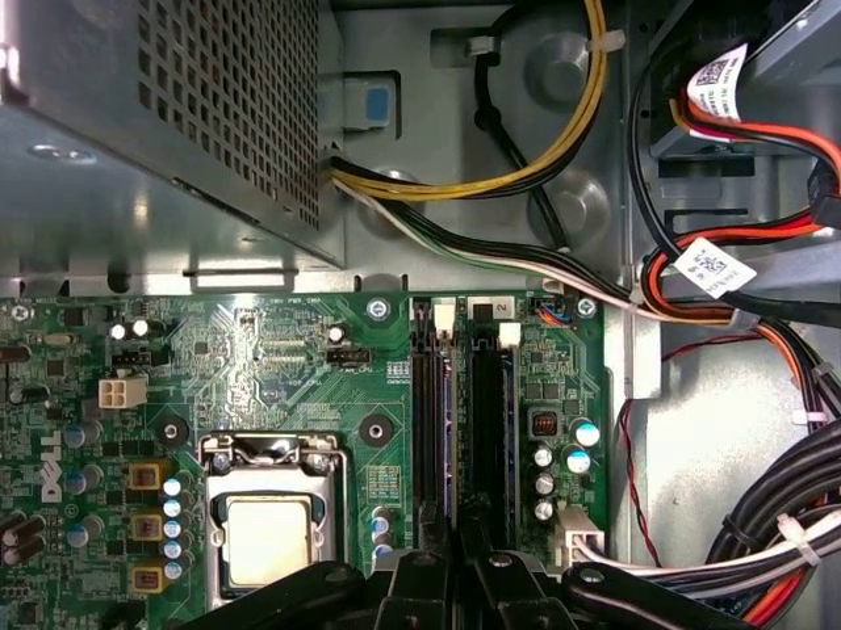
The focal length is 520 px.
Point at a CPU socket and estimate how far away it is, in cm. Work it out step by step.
Location: (276, 486)
Edge pixels: (206, 520), (347, 512)
Size in pixels = √((347 - 206)² + (520 - 512)²) = 141 px
Actual size ≈ 4.9 cm
Distance from the camera = focal length × actual size / size in pixels = 520 × 4.9 / 141 = 18.1 cm
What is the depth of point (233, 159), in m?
0.093
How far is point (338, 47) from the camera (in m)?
0.187
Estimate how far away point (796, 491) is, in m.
0.129
